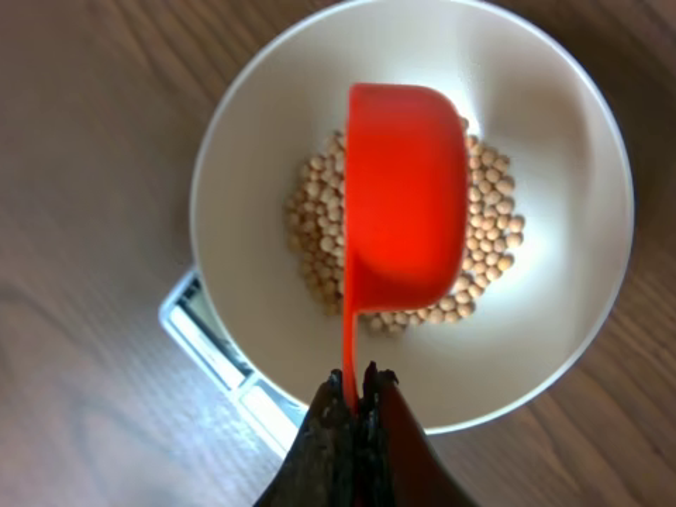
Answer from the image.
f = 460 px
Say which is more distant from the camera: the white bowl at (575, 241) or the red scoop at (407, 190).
The white bowl.
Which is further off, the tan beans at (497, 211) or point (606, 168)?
The tan beans at (497, 211).
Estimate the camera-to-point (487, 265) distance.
Around 221 millimetres.
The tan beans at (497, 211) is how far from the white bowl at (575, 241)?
Around 45 millimetres.
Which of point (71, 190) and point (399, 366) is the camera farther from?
Point (71, 190).
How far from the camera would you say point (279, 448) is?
Around 284 millimetres.
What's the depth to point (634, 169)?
Around 241 millimetres.
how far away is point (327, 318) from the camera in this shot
Around 232 millimetres.
